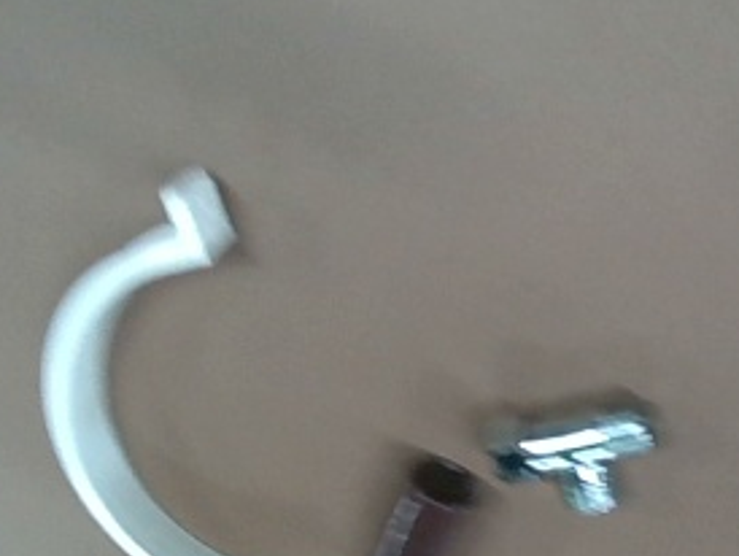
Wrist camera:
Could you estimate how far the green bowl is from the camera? I'd need a view that shows the green bowl, and this one doesn't.
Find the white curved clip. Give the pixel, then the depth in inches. (95, 470), 17.7 inches
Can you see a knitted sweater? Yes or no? No.
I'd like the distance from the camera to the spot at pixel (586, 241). Its depth is about 14.3 inches.
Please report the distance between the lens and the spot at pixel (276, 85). Somewhere near 15.2 inches.
